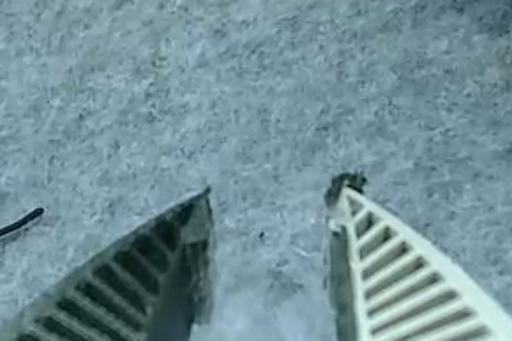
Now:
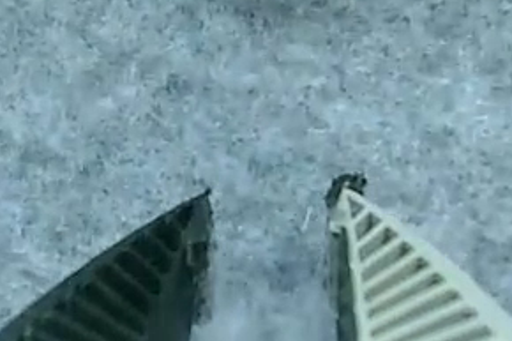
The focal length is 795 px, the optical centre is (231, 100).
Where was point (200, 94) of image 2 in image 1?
out of view
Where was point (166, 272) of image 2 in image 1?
on the gripper
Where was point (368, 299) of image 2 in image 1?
on the gripper
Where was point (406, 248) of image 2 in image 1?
on the gripper
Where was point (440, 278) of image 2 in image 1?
on the gripper
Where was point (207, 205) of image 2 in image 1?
on the gripper
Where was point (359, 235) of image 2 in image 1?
on the gripper
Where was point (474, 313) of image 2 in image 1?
on the gripper
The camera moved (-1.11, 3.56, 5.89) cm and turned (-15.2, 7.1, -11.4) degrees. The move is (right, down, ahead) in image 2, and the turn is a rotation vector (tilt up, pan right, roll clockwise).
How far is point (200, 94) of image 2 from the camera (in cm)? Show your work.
Same point in image 1: out of view, so can't triangulate
Depth by eye ~ 13.9 cm
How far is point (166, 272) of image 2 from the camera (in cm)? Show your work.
Same point in image 1: it moves with the camera, so can't triangulate
Depth by eye ~ 11.6 cm
